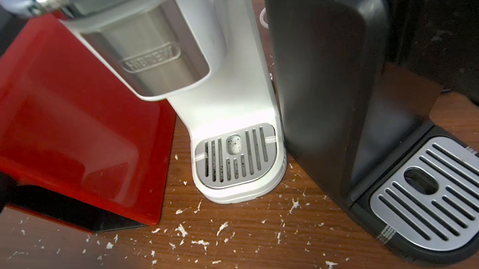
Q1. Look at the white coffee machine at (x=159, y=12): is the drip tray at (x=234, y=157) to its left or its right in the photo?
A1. right

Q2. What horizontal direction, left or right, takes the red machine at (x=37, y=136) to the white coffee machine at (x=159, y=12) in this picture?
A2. right

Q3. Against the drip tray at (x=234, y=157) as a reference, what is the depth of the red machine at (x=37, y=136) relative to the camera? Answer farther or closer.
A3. closer

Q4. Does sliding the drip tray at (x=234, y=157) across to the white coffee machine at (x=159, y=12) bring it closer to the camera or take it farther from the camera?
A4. closer

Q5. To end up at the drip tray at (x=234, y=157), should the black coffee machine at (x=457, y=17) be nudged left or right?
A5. left

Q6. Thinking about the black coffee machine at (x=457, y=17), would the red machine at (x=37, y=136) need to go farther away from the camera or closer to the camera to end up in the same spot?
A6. closer

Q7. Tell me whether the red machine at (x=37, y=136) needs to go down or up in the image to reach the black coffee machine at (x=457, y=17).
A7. up

